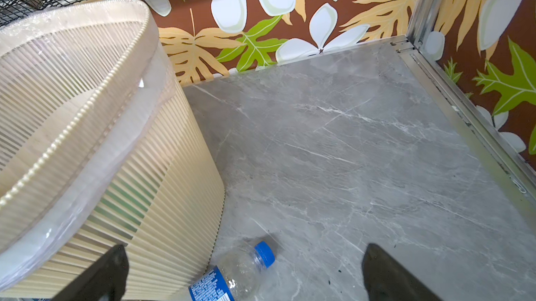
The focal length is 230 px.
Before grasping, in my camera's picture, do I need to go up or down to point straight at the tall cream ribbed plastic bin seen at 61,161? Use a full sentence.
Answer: To point straight at the tall cream ribbed plastic bin seen at 61,161, the robot's hand shifts in its camera picture up.
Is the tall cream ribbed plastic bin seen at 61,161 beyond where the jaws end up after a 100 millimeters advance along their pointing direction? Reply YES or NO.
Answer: NO
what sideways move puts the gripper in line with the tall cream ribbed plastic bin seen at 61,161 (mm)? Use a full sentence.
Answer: The off-center distance of the tall cream ribbed plastic bin seen at 61,161 from the gripper centerline is 96 millimeters to the left.
